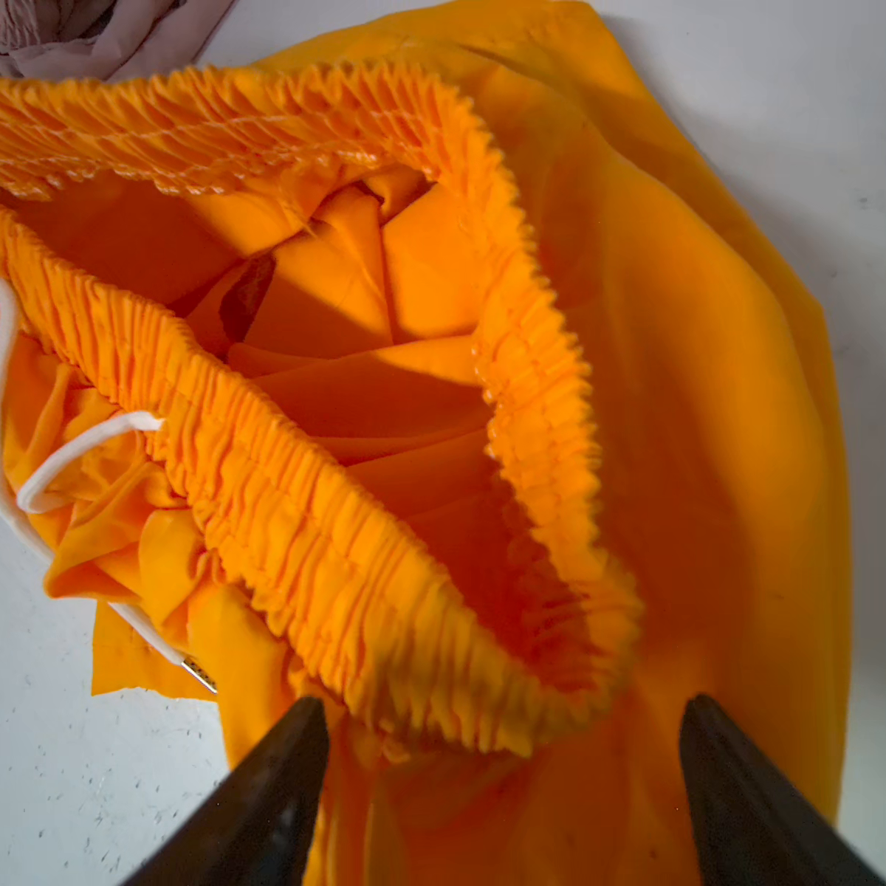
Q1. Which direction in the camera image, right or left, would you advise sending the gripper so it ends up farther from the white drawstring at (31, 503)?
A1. right

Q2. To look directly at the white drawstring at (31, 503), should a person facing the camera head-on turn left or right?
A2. right

